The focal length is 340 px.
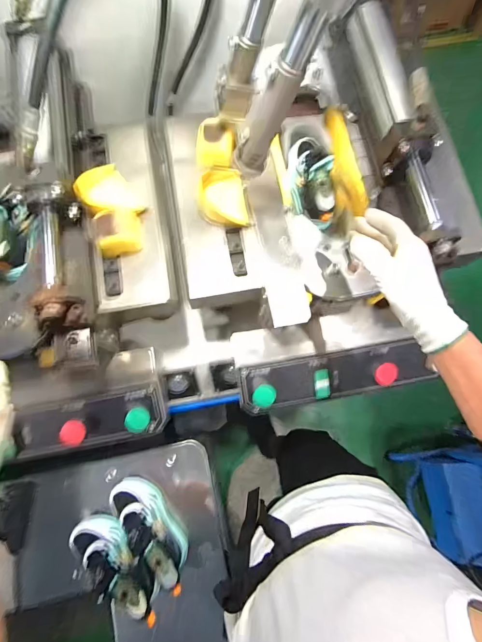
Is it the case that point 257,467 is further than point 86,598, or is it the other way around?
point 257,467

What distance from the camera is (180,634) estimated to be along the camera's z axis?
653 mm

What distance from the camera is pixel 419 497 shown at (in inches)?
51.76

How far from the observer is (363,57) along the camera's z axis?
23.07 inches

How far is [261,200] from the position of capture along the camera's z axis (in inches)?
22.75

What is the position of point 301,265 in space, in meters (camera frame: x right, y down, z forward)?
(0.100, -0.093, 0.563)

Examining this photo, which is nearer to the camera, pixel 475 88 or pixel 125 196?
pixel 125 196

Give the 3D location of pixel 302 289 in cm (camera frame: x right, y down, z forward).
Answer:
(9.8, -5.1, 54.1)

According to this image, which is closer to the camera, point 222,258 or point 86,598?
point 222,258

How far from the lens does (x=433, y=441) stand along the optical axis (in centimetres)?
129.5

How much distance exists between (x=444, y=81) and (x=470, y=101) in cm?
20.8

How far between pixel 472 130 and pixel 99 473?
2.782 meters

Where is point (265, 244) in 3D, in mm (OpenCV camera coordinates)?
(43, -132, 580)

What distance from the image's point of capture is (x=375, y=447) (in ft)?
4.691

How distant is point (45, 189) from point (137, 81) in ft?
1.492

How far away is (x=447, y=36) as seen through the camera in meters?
2.009

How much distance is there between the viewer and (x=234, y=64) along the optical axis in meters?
0.469

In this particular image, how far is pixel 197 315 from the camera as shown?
2.571ft

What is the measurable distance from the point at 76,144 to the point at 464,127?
8.349ft

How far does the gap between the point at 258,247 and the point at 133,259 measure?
21.3cm

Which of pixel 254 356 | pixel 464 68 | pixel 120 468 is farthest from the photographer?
pixel 464 68

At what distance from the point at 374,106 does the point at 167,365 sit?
619mm

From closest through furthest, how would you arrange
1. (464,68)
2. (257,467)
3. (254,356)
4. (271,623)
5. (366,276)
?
(271,623) → (366,276) → (254,356) → (257,467) → (464,68)
